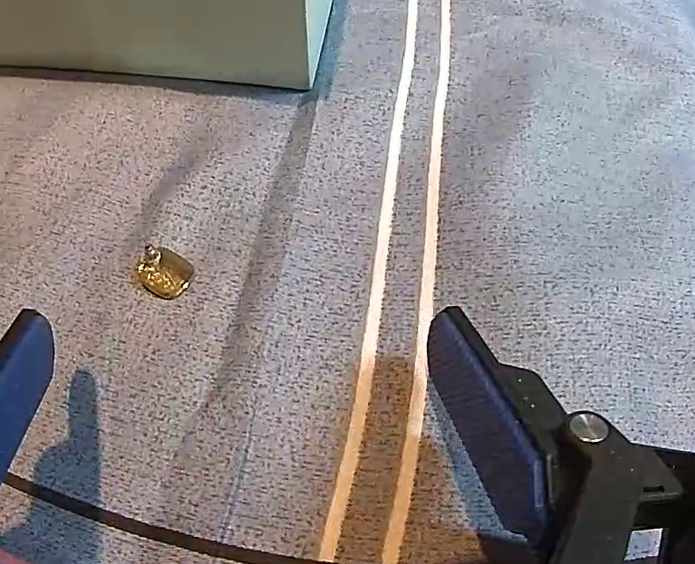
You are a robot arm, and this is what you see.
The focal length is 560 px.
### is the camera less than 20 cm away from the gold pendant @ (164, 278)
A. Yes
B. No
A.

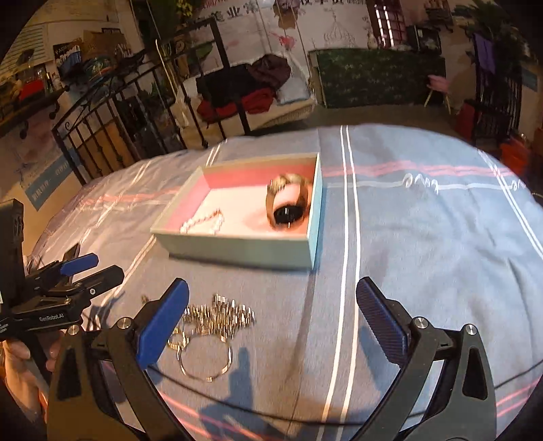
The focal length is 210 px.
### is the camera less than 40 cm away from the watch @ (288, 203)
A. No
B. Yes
B.

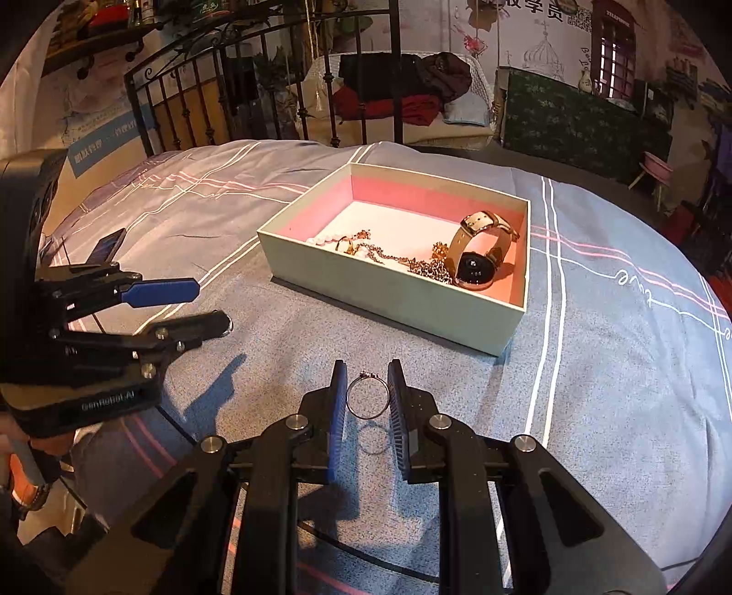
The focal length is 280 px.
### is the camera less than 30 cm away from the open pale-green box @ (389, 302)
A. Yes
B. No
A.

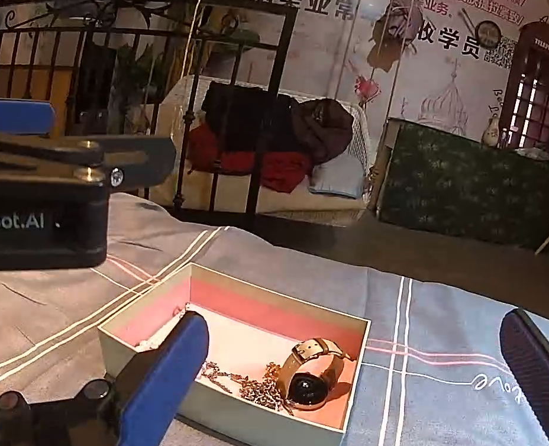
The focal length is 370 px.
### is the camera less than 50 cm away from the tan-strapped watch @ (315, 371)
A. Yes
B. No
A.

